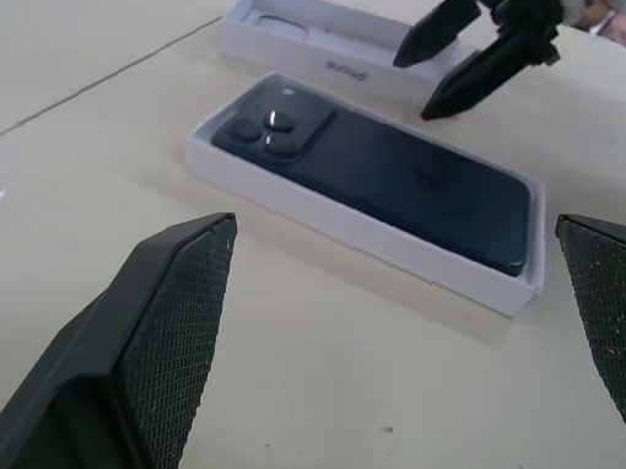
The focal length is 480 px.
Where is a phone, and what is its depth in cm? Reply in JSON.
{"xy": [425, 189], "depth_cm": 23.2}
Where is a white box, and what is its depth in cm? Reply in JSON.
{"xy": [507, 294], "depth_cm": 20.9}
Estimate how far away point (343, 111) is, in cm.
27.0
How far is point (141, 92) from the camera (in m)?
0.280
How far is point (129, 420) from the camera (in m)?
0.059
